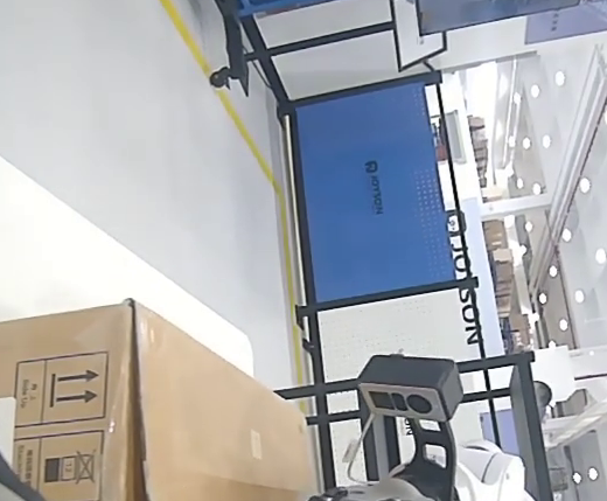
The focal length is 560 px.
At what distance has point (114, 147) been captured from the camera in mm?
1939

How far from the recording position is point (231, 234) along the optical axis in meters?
2.753

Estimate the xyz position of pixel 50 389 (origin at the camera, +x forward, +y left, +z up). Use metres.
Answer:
(0.274, 0.120, -0.065)

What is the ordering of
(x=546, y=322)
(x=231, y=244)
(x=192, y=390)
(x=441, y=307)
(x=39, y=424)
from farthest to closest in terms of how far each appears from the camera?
1. (x=546, y=322)
2. (x=441, y=307)
3. (x=231, y=244)
4. (x=192, y=390)
5. (x=39, y=424)

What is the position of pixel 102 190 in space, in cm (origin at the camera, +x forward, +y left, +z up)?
(180.7, 57.7, 16.0)

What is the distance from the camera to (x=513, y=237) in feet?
18.639

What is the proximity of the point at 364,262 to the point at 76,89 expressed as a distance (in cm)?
210.5

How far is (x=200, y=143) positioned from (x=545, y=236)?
166.02 inches

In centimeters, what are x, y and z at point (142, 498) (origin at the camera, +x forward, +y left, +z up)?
(25.2, 7.6, -11.2)

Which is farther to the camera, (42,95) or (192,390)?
(42,95)

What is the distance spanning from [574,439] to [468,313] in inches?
135.14

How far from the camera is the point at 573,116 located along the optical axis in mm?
5315

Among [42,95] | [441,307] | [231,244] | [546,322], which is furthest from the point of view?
[546,322]

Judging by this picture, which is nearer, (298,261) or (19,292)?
(19,292)

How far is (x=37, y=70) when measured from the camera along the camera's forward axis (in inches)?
65.08

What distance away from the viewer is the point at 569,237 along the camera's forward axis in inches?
226.81

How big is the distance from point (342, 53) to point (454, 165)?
0.975 meters

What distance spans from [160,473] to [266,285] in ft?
9.298

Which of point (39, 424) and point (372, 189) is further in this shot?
point (372, 189)

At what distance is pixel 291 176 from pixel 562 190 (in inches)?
119.58

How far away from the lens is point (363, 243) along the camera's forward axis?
11.941 ft

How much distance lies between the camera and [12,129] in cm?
150.1

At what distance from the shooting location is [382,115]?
3965mm
